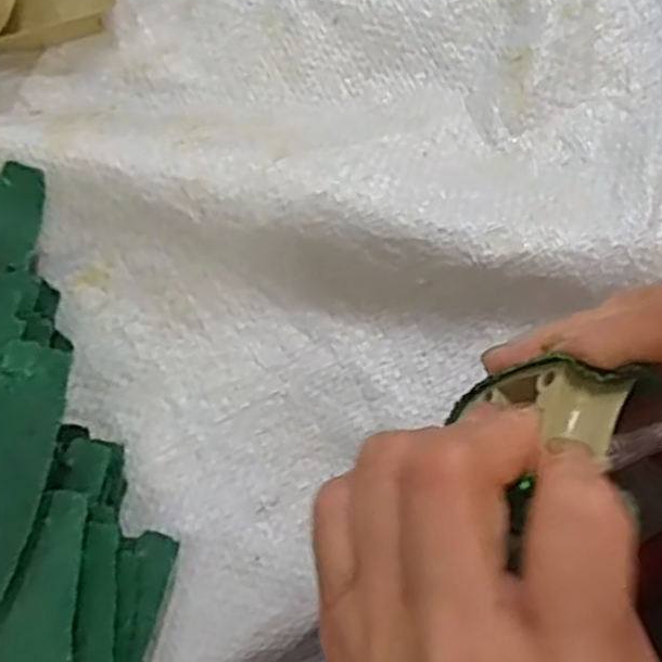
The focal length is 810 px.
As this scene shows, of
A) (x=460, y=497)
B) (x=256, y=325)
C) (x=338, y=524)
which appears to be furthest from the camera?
(x=256, y=325)

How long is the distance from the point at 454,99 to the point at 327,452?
13.2cm

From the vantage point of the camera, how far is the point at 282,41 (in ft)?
0.973

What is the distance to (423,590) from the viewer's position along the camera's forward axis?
16.9cm

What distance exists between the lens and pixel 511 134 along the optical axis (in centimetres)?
27.7

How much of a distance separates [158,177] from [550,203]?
0.128 meters

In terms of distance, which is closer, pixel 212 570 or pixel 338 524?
pixel 338 524

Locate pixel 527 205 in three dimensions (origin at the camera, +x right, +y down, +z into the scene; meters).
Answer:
(0.066, -0.042, 0.262)

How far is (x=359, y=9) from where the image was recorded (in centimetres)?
29.2

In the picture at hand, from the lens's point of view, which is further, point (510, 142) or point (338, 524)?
point (510, 142)

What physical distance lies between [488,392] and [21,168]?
169mm

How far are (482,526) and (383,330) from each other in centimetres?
12.7

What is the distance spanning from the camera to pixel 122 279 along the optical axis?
296 mm

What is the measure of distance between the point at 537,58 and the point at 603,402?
0.465ft

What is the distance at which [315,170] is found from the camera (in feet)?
0.877

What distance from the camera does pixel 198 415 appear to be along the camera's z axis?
0.956 ft

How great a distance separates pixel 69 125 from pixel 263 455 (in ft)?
0.420

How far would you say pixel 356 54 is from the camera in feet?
0.965

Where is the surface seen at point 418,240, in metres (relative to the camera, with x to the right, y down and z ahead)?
(0.029, -0.029, 0.260)

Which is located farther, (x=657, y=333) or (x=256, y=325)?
(x=256, y=325)

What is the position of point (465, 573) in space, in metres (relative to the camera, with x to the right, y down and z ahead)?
(0.027, 0.048, 0.163)

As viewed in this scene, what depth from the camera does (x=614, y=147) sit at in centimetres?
26.9

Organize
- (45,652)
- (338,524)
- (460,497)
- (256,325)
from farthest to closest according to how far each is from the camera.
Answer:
(256,325) → (45,652) → (338,524) → (460,497)
